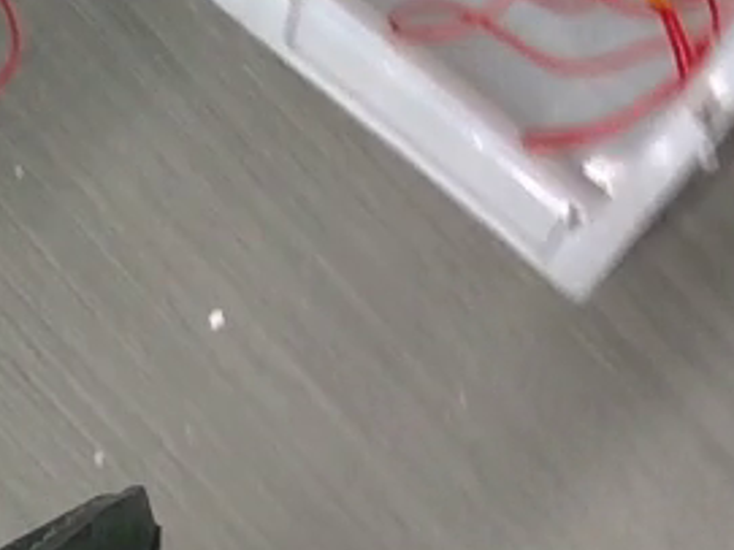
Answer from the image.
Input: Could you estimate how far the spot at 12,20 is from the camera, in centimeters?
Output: Close to 39.0 cm.
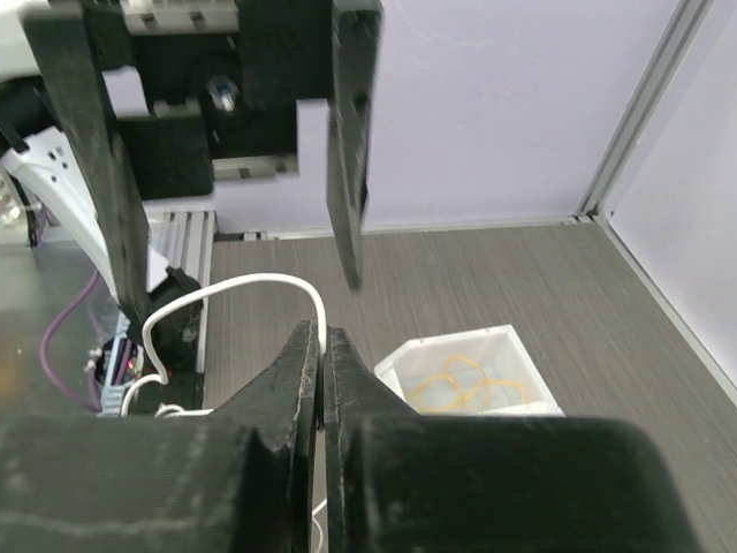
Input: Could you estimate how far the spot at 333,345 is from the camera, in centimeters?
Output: Close to 12.2 cm.
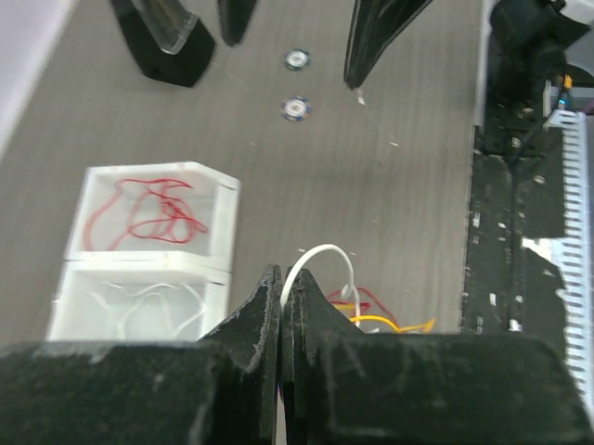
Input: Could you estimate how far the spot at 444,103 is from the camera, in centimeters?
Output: Close to 53.9 cm.
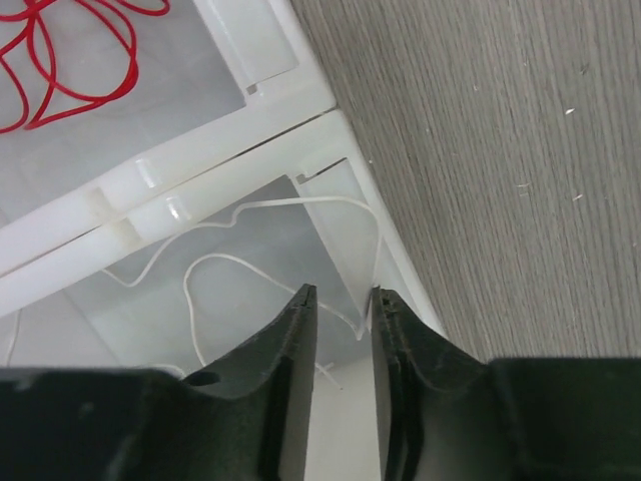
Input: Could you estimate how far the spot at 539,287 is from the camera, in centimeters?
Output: Close to 18.4 cm.
